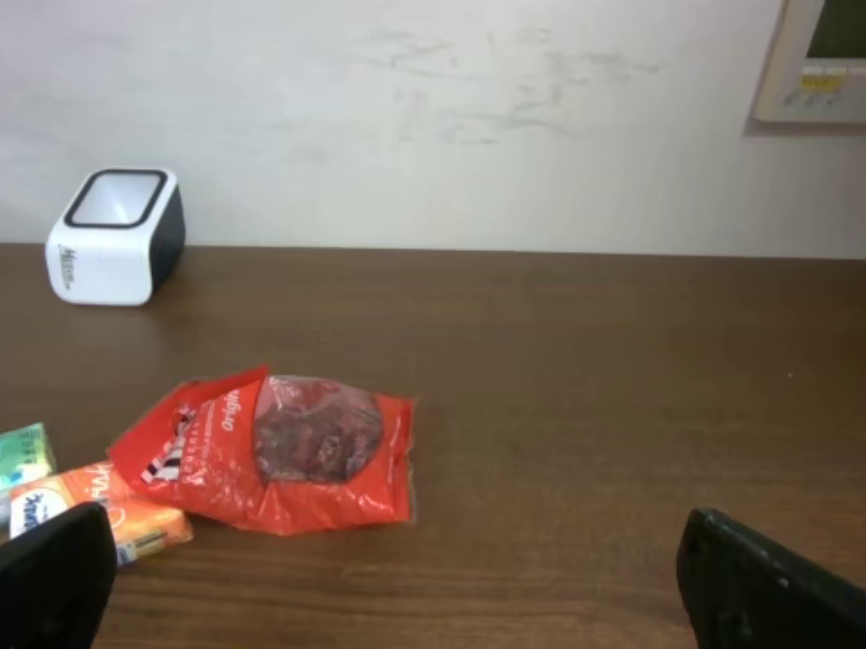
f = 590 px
Please report the distance between the lens and the packet seen at [148, 523]. -> Approximately 27.9cm.
Report fingertip-to-red bag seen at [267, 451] range. -> Approximately 22.6cm.
Is the packet seen at [148, 523] to the gripper's left or to its right? -> Left.
